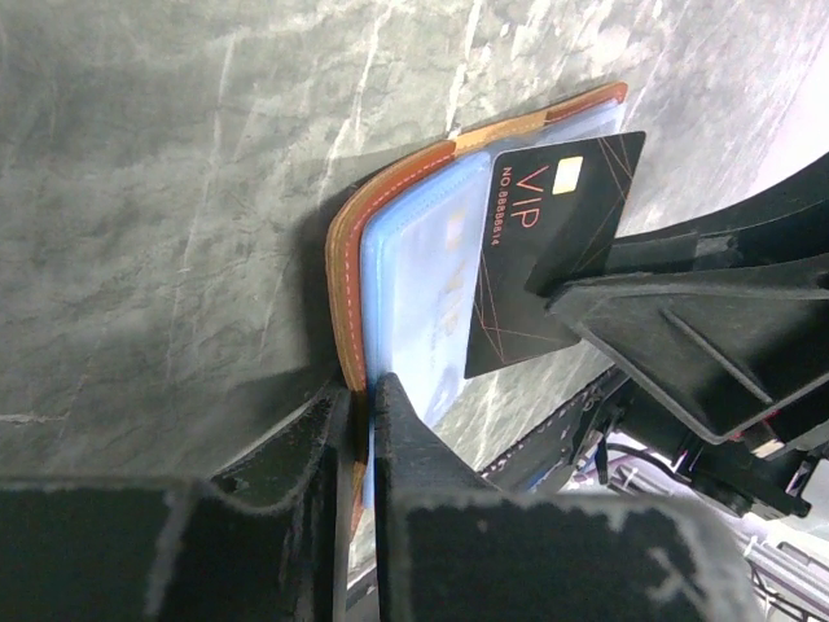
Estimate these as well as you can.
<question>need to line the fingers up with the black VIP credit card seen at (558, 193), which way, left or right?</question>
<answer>right</answer>
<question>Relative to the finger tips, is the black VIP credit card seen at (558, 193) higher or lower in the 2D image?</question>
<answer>higher</answer>
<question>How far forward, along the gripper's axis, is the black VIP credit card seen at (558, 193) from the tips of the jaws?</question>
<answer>about 0.054 m</answer>
